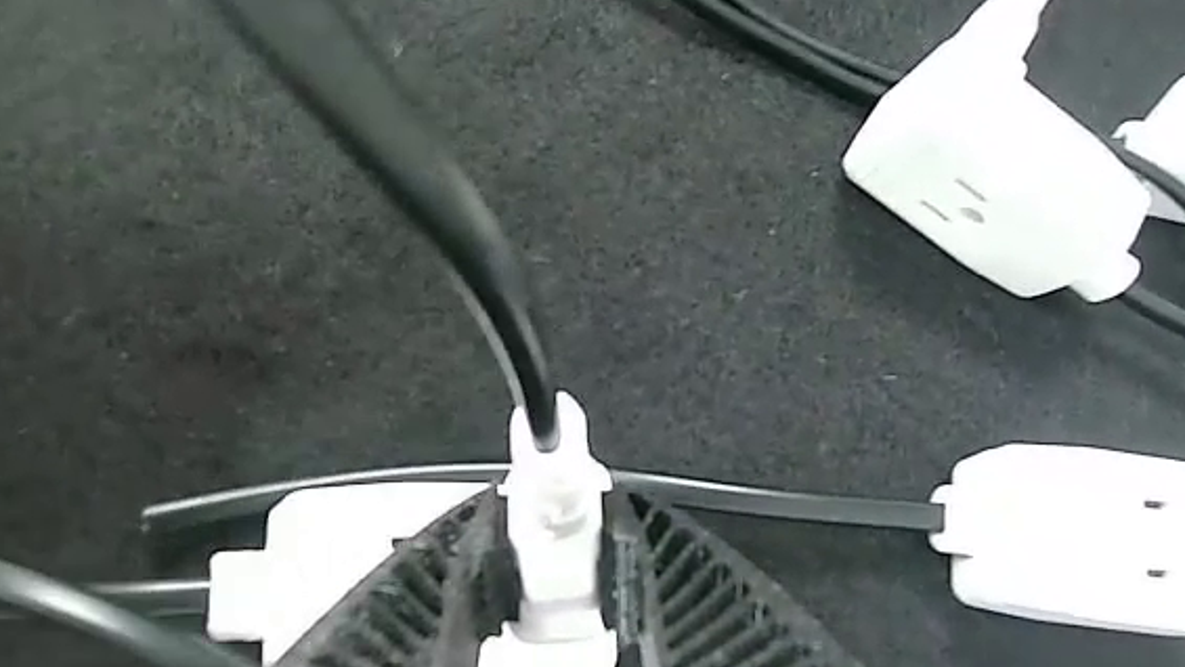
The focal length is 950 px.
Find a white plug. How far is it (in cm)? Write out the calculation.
Location: (965, 147)
Endpoints: (940, 45), (1131, 242)
Span in pixels = sqrt((1131 - 940)**2 + (242 - 45)**2) = 274 px
True span ~ 5.0 cm
Distance = focal length * true span / span in pixels = 950 * 5.0 / 274 = 17.3 cm
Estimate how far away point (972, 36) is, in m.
0.175
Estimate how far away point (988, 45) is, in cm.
17.1
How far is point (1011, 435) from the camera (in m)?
0.184
